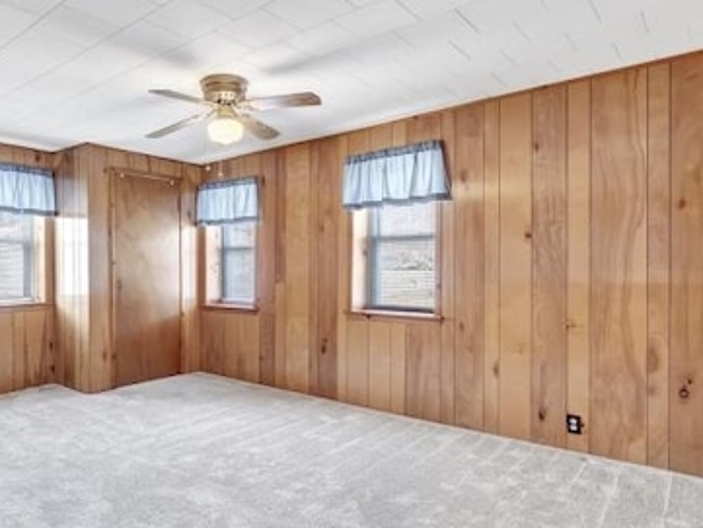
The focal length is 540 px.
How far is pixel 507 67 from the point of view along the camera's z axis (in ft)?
10.7

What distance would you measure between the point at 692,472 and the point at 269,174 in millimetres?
3774

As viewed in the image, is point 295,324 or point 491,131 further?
point 295,324

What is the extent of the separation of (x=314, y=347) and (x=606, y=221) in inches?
97.7

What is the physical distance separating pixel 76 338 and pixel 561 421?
13.2 feet

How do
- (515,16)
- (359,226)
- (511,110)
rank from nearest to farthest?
(515,16), (511,110), (359,226)

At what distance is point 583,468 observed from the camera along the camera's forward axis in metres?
3.28

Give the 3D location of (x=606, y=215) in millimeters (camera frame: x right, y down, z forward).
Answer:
(1488, -295, 3472)

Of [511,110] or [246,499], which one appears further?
[511,110]

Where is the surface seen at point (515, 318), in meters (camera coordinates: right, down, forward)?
(1.05, 0.36, 3.79)

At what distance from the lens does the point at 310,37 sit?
2.65 m

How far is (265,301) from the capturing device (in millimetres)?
5113

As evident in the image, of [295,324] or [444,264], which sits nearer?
[444,264]

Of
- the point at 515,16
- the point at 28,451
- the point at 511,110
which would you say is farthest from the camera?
the point at 511,110

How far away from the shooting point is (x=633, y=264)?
3402 mm

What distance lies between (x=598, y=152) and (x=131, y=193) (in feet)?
12.7

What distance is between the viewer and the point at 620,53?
10.3ft

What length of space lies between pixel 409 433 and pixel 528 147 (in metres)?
2.08

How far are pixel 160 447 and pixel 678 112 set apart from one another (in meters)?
3.63

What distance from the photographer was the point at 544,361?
3680 mm

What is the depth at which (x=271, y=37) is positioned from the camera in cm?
261

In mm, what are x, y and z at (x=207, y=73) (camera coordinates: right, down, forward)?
(-842, -1101, 2982)

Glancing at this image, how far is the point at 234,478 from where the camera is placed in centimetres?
290
